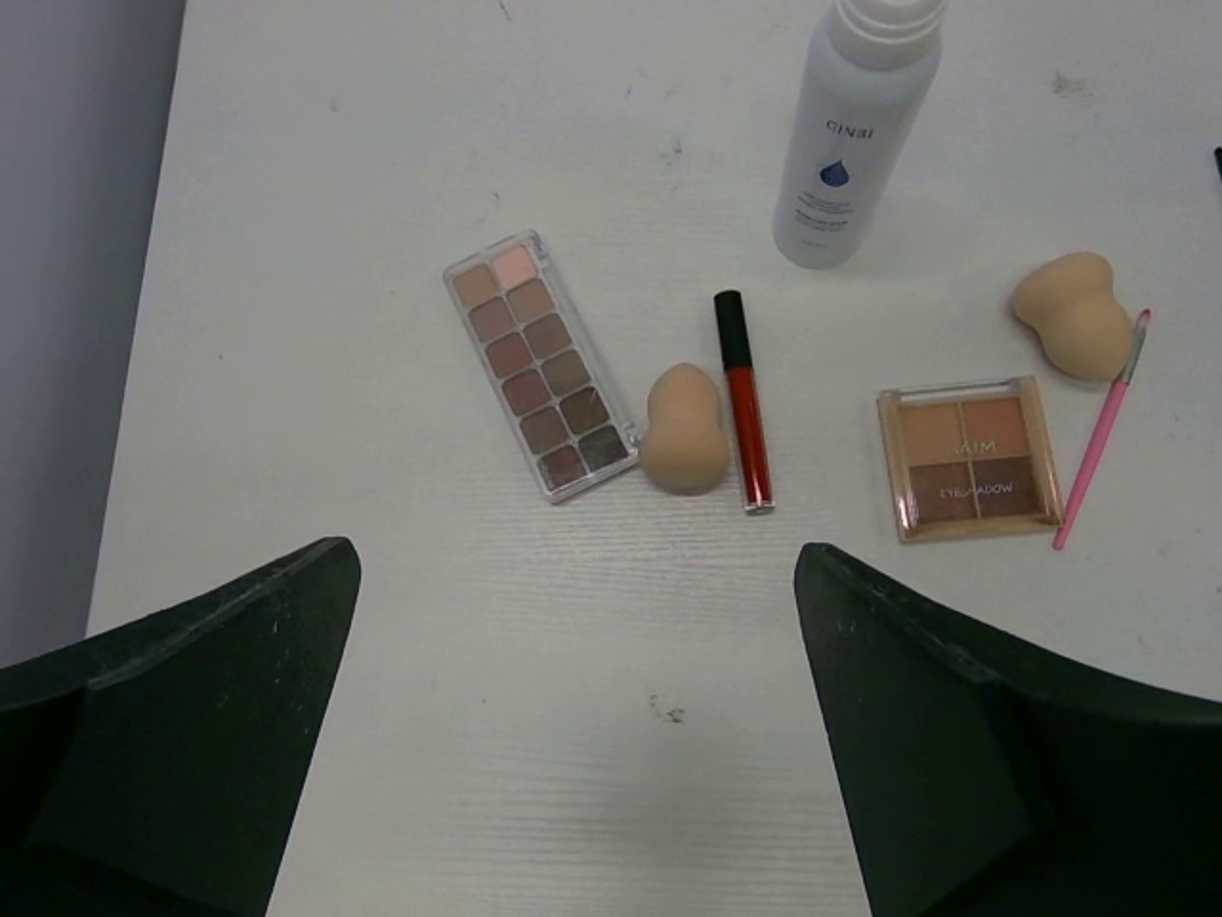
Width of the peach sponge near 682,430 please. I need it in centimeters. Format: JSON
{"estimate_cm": 3.3}
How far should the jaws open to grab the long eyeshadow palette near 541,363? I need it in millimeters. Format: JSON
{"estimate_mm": 51}
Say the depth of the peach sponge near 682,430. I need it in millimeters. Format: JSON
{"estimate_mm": 313}
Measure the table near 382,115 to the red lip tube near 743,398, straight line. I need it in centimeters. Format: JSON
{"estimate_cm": 25.1}
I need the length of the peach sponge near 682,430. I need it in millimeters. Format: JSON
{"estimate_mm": 56}
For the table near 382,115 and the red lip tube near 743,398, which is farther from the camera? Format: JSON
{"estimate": "table"}
